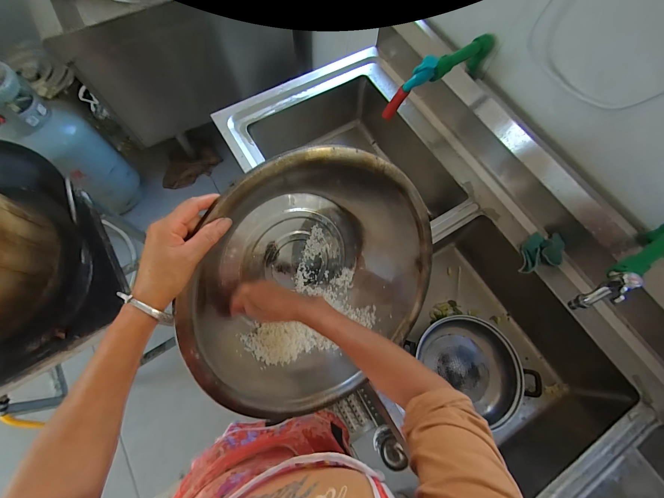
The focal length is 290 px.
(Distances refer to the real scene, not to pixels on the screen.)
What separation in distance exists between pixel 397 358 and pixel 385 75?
80.2cm

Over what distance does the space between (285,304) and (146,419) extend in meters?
1.164

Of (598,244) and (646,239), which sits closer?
(646,239)

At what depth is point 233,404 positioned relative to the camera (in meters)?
0.395

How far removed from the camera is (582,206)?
0.598 metres

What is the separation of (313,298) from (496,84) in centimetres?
65.4

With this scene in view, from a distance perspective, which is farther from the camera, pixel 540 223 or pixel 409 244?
pixel 540 223

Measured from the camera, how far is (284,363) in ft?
1.733

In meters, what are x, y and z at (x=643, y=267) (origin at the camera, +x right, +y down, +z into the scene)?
(0.523, 0.031, 0.490)

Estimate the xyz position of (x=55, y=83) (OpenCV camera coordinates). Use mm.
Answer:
(-1253, -750, 1322)

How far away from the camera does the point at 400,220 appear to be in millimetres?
510

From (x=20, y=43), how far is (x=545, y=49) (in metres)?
1.955

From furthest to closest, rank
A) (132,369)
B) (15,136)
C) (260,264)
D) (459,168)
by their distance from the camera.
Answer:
(15,136) → (459,168) → (260,264) → (132,369)

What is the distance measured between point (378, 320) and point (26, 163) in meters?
0.858

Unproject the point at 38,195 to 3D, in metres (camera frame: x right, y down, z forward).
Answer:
(-0.709, -0.129, 0.704)

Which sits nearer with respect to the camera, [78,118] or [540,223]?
[540,223]

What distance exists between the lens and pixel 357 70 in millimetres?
850

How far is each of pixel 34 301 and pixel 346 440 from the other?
0.752 m

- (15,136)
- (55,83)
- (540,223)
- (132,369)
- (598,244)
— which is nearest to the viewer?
(132,369)

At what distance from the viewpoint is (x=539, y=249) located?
0.651m

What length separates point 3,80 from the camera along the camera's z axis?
2.935ft

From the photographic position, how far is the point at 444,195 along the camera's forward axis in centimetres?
81.9

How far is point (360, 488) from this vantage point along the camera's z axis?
24.6cm
